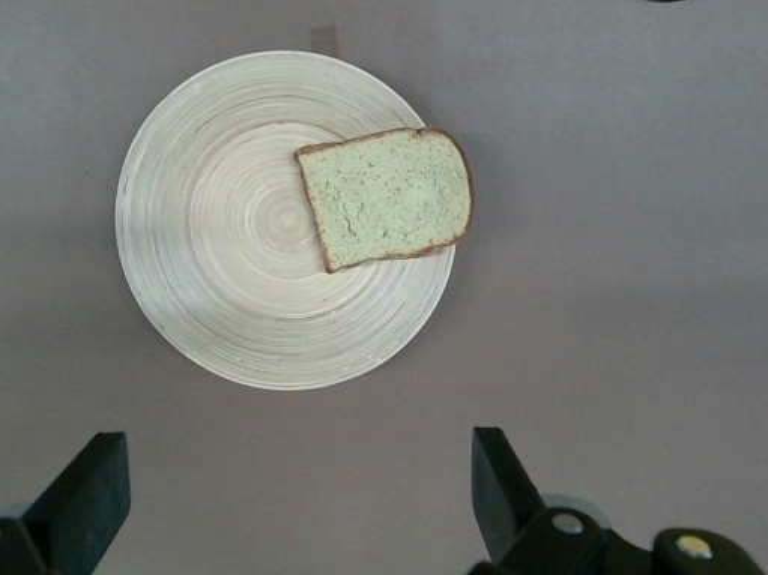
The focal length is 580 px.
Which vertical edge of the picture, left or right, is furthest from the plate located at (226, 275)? right
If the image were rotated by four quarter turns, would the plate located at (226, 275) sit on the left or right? left
